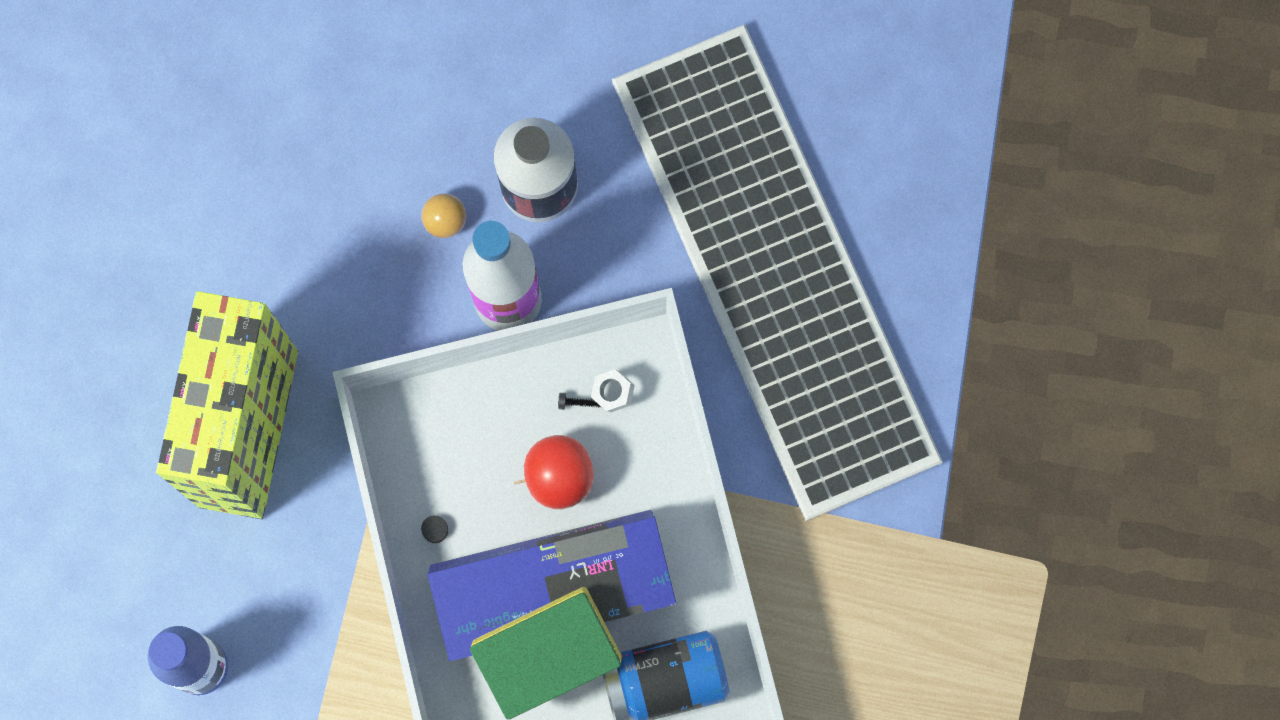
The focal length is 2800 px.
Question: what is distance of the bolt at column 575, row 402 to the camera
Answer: Approximately 245 centimeters.

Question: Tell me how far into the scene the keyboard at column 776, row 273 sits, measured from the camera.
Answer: Its depth is about 247 centimeters.

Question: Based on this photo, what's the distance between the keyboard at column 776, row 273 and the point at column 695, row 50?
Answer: About 22 centimeters.

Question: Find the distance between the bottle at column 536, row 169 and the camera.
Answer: Looks like 238 centimeters.

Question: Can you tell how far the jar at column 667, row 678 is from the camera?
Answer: 235 centimeters, roughly.

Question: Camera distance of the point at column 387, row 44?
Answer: The camera is 253 centimeters from the point at column 387, row 44.

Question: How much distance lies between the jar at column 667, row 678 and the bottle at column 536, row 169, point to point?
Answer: Just about 45 centimeters.

